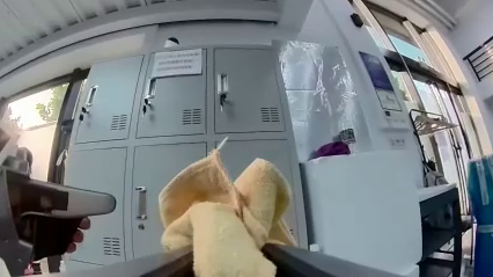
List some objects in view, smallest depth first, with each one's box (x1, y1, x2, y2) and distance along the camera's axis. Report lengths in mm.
- white cabinet: [302, 150, 422, 277], 506 mm
- gray metal locker: [66, 148, 127, 265], 528 mm
- gray metal locker: [131, 143, 207, 258], 553 mm
- white cabinet: [66, 48, 297, 265], 579 mm
- gray metal locker: [221, 140, 299, 239], 590 mm
- purple cloth: [310, 141, 351, 159], 597 mm
- gray metal locker: [75, 56, 144, 144], 604 mm
- gray metal locker: [137, 51, 206, 138], 620 mm
- gray metal locker: [214, 49, 285, 133], 667 mm

